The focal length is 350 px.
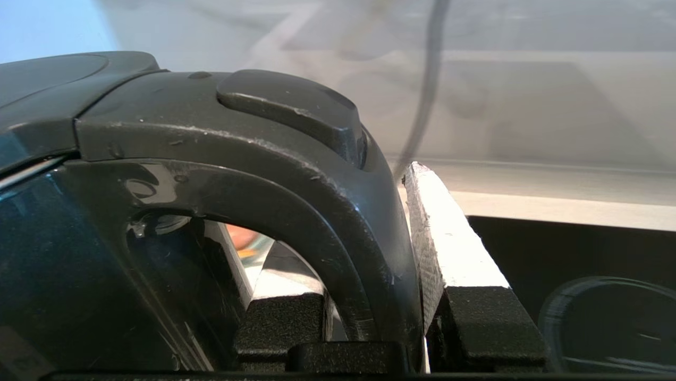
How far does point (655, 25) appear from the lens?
13.87 inches

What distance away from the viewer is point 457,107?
440mm

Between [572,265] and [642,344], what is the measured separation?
0.093 meters

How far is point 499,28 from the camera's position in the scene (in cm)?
37.9

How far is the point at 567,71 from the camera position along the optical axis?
39.3 cm

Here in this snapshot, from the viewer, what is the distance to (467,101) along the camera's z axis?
1.421 ft

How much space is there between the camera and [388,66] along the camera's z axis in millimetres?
425

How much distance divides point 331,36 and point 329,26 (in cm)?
1.2

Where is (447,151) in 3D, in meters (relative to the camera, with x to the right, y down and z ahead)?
(0.153, -0.055, 0.478)

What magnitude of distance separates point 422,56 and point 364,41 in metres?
0.071

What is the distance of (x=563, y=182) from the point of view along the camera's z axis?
461 millimetres

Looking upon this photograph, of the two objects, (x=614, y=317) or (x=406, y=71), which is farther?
(x=406, y=71)

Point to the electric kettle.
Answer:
(157, 174)

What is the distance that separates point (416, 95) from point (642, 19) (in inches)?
9.33

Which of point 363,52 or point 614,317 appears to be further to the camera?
point 363,52

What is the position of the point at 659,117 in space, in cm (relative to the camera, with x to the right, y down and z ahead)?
(38.3, -8.6, 40.4)

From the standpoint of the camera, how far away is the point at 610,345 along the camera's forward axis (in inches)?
12.13

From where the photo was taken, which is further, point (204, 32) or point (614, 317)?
point (204, 32)
